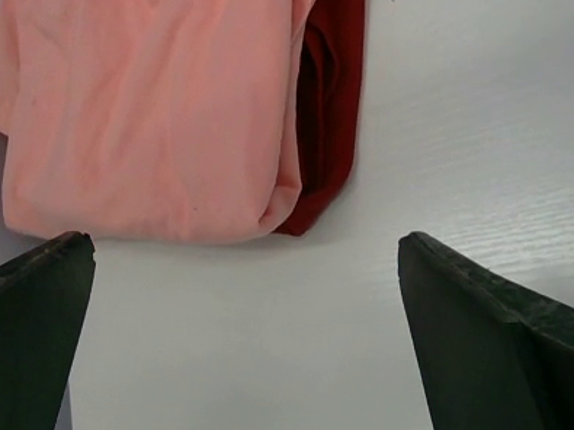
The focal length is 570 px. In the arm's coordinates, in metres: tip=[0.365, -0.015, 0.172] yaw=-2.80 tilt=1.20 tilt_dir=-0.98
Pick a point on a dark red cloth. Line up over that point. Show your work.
Dark red cloth: pixel (334, 35)
Spot straight below the gripper: (423, 276)
Gap right in the image ~ -0.032 m
Gap up in the image ~ 0.128 m
Image right, in the arm's axes = (cos(yaw), sin(yaw)) = (cos(-2.80), sin(-2.80)) = (-0.942, -0.335)
Image up, in the arm's axes = (-sin(yaw), cos(yaw)) = (0.335, -0.942)
Move = gap right * image right + gap up * image up = -0.032 * (-0.942, -0.335) + 0.128 * (0.335, -0.942) = (0.073, -0.110) m
Target = tip + move = (0.365, -0.015) + (0.073, -0.110) = (0.438, -0.125) m
Distance to move = sqrt(0.073**2 + (-0.110)**2) = 0.132 m
Lined up already (within 0.02 m)? 0.132 >= 0.02, so no
